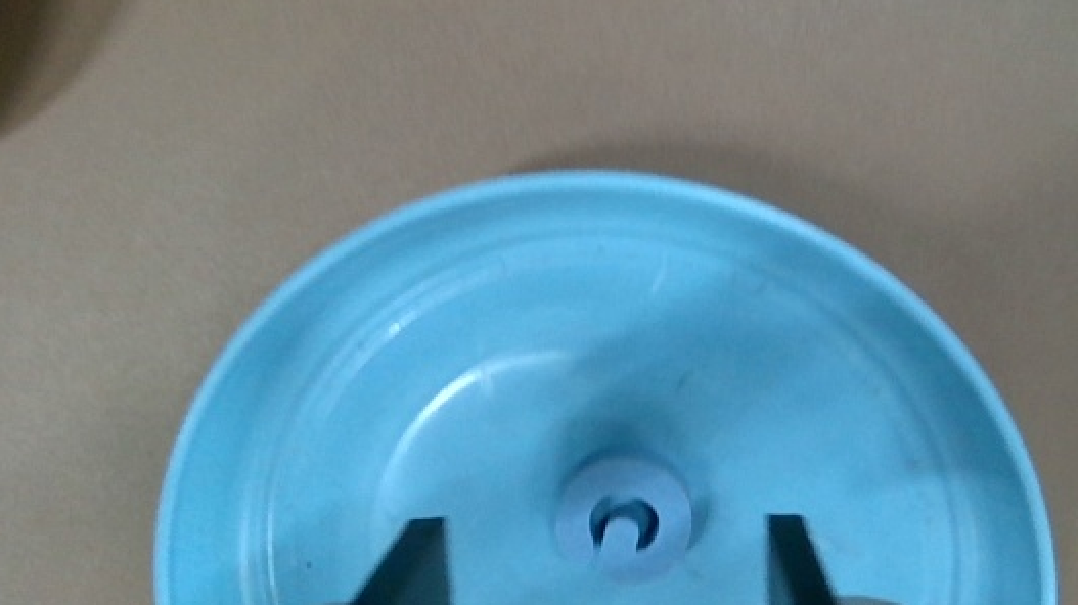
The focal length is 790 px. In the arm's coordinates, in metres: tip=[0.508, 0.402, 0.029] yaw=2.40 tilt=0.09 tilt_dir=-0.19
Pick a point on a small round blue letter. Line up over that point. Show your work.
Small round blue letter: pixel (622, 520)
Spot straight below the gripper: (617, 498)
Gap right in the image ≈ 0.001 m
Gap up in the image ≈ -0.004 m
Image right, in the arm's axes = (cos(yaw), sin(yaw)) = (cos(2.40), sin(2.40)) = (-0.737, 0.675)
Image up, in the arm's axes = (-sin(yaw), cos(yaw)) = (-0.675, -0.737)
Move = gap right * image right + gap up * image up = 0.001 * (-0.737, 0.675) + (-0.004) * (-0.675, -0.737) = (0.002, 0.004) m
Target = tip + move = (0.508, 0.402) + (0.002, 0.004) = (0.510, 0.406) m
Length of the move = sqrt(0.002^2 + 0.004^2) = 0.004 m
Lined up to begin with (within 0.02 m)? 0.004 < 0.02, so yes
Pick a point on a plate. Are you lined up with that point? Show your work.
Plate: pixel (367, 381)
Spot straight below the gripper: (617, 498)
Gap right in the image ≈ -0.057 m
Gap up in the image ≈ 0.030 m
Image right, in the arm's axes = (cos(yaw), sin(yaw)) = (cos(2.40), sin(2.40)) = (-0.737, 0.675)
Image up, in the arm's axes = (-sin(yaw), cos(yaw)) = (-0.675, -0.737)
Move = gap right * image right + gap up * image up = -0.057 * (-0.737, 0.675) + 0.030 * (-0.675, -0.737) = (0.022, -0.061) m
Target = tip + move = (0.508, 0.402) + (0.022, -0.061) = (0.530, 0.341) m
Length of the move = sqrt(0.022^2 + (-0.061)^2) = 0.065 m
Lined up (within 0.02 m)? 0.065 >= 0.02, so no
